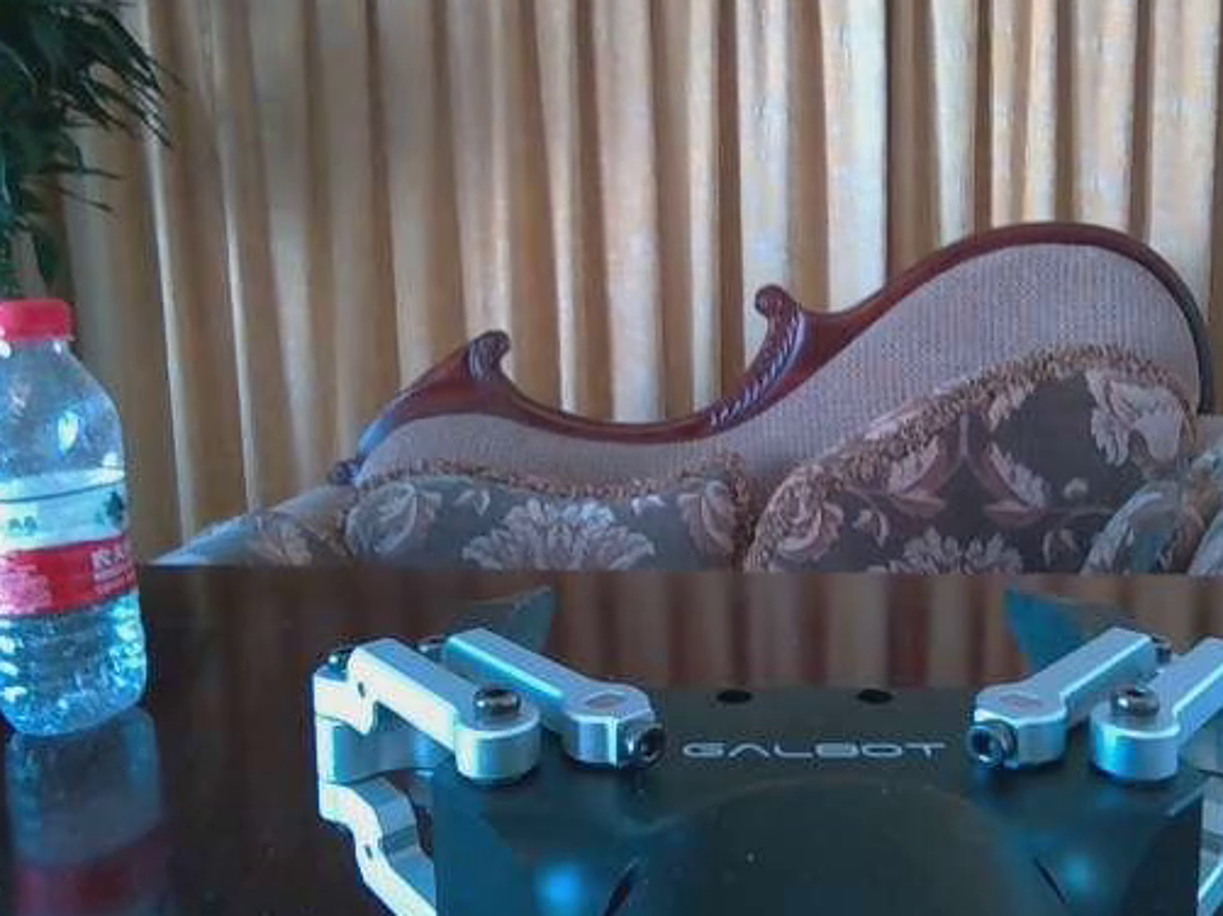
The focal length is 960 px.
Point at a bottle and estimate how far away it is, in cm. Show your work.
Pixel: (52, 527)
Opposite edges: (22, 299), (73, 735)
Apparent span = √((73 − 22)² + (735 − 299)²) = 439 px
Actual span ≈ 20.9 cm
Distance = focal length × actual span / apparent span = 960 × 20.9 / 439 = 45.7 cm
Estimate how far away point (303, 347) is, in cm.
247.7
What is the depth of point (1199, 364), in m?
1.737
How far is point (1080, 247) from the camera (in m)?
1.739
